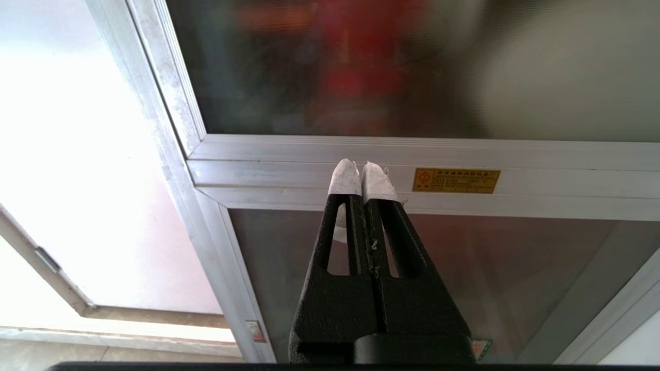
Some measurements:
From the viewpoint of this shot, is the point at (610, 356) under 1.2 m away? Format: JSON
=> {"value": true}
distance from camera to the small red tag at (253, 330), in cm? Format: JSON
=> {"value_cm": 64.6}
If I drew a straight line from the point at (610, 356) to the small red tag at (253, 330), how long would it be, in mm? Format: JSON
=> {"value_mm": 626}
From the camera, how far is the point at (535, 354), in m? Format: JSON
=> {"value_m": 0.610}
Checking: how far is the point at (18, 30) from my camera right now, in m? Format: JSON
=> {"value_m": 0.537}
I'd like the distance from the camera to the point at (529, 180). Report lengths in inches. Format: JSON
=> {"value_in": 14.5}
